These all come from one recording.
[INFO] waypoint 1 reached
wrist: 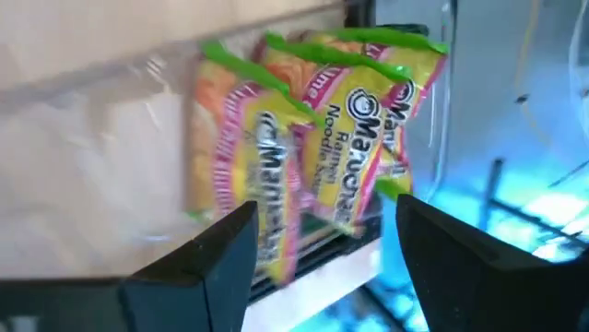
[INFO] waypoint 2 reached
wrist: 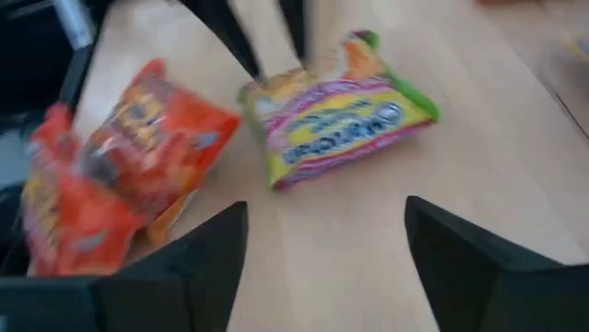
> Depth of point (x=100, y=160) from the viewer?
about 0.251 m
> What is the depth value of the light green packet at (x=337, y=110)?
about 0.235 m
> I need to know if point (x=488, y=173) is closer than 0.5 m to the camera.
yes
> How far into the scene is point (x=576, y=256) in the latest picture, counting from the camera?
about 0.176 m
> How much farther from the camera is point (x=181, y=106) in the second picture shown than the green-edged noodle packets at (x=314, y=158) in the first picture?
0.038 m
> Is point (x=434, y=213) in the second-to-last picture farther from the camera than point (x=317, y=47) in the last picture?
no
